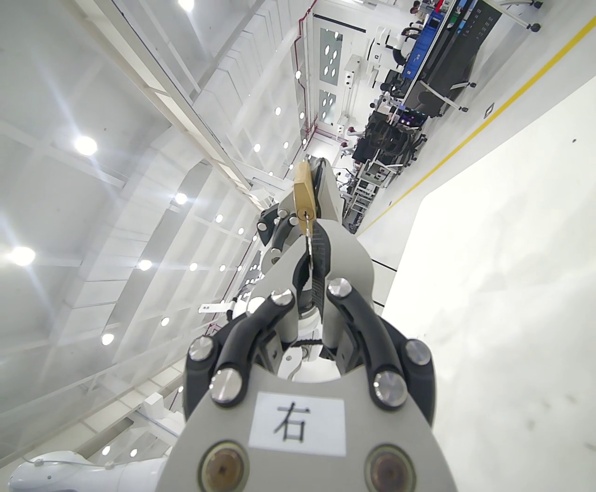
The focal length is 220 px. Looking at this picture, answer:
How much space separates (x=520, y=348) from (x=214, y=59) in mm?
5551

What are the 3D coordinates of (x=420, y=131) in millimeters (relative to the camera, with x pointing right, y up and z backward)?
(2600, 2303, -4950)

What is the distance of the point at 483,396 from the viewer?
9.11 inches

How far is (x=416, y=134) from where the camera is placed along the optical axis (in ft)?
16.242

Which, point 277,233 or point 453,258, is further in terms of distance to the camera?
point 453,258

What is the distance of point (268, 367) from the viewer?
9.1 cm

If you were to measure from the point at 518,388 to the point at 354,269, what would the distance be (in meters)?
0.247

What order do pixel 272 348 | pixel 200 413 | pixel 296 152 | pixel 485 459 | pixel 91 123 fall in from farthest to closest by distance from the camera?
pixel 296 152 > pixel 91 123 > pixel 485 459 > pixel 272 348 > pixel 200 413

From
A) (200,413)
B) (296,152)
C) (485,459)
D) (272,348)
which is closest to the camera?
(200,413)

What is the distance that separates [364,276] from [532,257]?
0.275 metres

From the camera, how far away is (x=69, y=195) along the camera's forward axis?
2.877 meters

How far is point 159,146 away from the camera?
379.0 cm

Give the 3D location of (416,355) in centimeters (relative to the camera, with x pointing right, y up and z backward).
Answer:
(4.1, -4.5, -8.1)

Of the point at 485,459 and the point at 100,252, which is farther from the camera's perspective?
the point at 100,252

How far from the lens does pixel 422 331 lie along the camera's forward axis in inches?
15.73

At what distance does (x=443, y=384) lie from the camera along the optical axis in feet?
0.968

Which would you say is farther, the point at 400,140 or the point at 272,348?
the point at 400,140

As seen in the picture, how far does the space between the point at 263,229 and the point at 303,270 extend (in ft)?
0.422

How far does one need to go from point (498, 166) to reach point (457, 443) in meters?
0.427

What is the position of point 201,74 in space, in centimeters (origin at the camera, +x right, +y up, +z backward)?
(-193.2, 297.3, -397.6)

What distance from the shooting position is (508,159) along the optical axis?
14.36 inches

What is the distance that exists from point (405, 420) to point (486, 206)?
434 millimetres

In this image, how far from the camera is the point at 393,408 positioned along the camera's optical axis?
0.062 metres
